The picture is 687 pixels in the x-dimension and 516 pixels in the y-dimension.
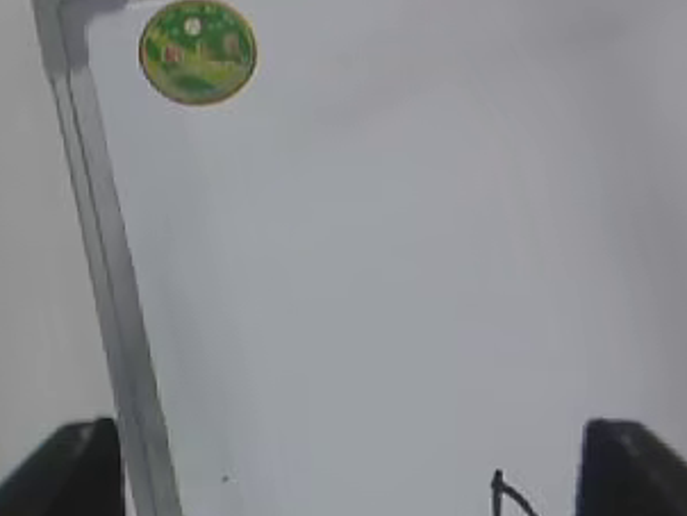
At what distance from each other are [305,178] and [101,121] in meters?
0.10

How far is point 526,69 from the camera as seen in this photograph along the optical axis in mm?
557

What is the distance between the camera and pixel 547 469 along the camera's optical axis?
500 mm

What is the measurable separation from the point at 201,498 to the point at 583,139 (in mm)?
249

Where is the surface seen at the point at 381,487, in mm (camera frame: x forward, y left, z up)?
(491, -16, -99)

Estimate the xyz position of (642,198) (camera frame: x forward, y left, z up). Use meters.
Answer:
(0.543, -0.144, 0.029)

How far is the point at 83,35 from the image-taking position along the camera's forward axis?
539 mm

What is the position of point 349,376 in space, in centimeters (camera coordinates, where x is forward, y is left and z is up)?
(50.3, -0.2, -5.3)

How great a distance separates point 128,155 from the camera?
523 millimetres

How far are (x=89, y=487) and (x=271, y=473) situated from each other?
0.39 m

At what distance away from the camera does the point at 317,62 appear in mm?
547

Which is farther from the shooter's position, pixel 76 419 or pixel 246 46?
pixel 246 46

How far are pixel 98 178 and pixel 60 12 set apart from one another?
89 mm

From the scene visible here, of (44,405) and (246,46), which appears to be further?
(246,46)

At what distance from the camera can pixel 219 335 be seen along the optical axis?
0.50m

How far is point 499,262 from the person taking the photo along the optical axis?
526 mm

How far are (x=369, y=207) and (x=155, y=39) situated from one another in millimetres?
134

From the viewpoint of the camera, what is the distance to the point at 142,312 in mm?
503

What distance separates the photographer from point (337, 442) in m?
0.49

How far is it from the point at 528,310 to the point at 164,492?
0.18 meters
